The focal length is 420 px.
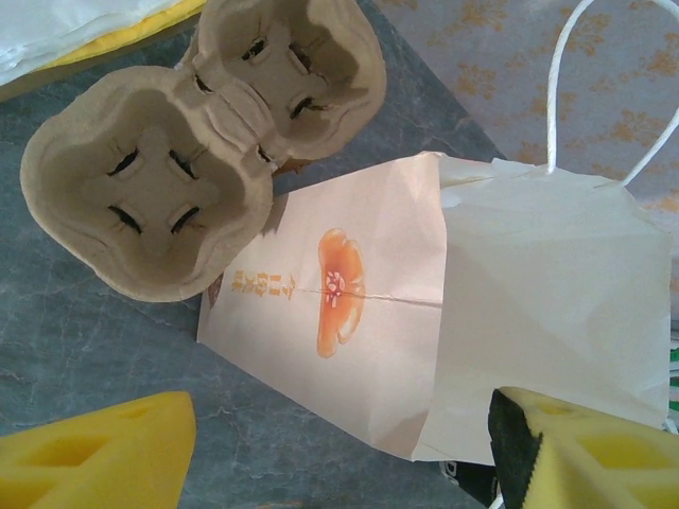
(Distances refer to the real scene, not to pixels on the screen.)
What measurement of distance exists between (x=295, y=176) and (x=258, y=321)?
20.4 centimetres

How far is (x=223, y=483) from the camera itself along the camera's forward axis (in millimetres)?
374

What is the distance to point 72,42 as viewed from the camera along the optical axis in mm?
263

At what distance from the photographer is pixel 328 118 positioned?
259mm

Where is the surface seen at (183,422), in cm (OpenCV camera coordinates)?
(-3.3, 3.6, 9.0)

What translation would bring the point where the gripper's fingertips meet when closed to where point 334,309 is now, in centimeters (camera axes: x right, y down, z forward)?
(-0.1, -1.1, 9.0)

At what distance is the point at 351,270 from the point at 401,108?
0.372 m

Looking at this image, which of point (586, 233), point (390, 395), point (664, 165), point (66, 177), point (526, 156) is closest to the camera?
point (390, 395)

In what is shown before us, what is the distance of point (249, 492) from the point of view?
387 millimetres

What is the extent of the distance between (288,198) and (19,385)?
243mm

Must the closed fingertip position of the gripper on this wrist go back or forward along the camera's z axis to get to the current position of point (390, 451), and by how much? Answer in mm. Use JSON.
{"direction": "forward", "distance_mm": 50}

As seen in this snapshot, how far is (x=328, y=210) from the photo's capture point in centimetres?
20.3

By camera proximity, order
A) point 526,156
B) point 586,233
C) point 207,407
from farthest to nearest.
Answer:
point 526,156, point 207,407, point 586,233

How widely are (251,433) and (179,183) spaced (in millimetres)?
252

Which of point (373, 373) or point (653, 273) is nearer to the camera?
point (373, 373)

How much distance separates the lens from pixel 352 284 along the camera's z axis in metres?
0.176

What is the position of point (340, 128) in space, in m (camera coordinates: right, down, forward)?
(0.003, -0.078, 0.255)

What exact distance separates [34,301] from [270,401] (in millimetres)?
214

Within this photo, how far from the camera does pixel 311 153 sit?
0.808ft

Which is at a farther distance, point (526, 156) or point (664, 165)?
point (526, 156)

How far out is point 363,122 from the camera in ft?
0.863

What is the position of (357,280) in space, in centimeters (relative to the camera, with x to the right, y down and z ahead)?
(0.9, 1.0, 17.3)

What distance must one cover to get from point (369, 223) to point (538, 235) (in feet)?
0.662

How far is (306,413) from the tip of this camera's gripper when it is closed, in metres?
0.350

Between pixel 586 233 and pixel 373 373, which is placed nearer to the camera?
pixel 373 373

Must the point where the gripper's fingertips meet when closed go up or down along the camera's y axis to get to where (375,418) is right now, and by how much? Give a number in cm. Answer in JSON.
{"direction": "down", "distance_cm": 2.5}

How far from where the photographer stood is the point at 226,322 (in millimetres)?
293
